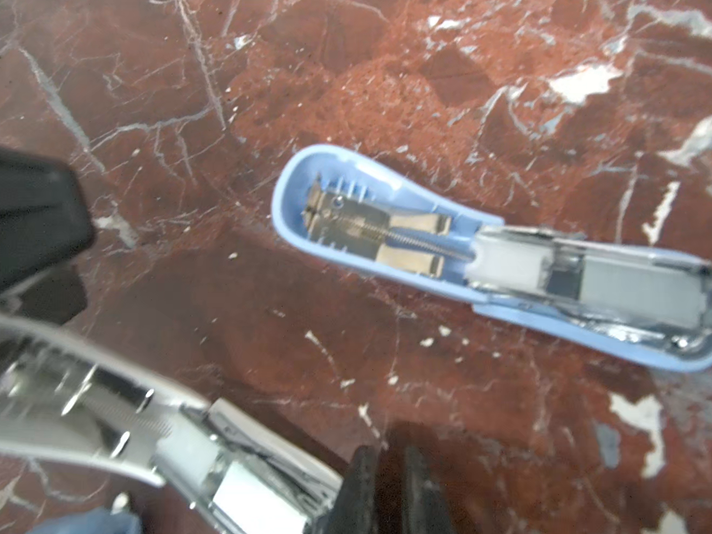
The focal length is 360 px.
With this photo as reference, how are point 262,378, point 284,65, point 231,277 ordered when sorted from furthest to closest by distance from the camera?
point 284,65
point 231,277
point 262,378

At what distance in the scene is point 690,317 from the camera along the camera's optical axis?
0.246 ft

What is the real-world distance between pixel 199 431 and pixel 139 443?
17 millimetres

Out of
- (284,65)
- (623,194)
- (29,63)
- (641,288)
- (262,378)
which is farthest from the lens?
(29,63)

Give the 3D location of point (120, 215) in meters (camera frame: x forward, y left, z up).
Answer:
(0.185, 0.113, 0.024)

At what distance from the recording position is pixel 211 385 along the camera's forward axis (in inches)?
5.21

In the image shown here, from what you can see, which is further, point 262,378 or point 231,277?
point 231,277

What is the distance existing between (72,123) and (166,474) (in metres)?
0.224

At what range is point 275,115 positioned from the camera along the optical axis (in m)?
0.171

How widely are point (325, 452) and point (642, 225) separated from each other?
0.110 meters

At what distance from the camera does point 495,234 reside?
96mm

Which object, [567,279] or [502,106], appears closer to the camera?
[567,279]

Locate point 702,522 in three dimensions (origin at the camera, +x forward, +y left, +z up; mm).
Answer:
(74, -75, -51)

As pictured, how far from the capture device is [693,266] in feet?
0.252

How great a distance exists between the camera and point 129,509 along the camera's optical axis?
128 mm

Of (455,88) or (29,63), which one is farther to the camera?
(29,63)

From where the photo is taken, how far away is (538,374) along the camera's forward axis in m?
0.095

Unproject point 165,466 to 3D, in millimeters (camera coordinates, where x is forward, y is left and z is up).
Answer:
(107, 52, -52)

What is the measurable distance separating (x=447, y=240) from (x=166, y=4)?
0.874 feet

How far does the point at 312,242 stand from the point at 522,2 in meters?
0.133

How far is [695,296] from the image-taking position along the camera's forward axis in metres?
0.076

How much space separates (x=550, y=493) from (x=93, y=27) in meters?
0.372

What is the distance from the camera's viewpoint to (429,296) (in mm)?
114
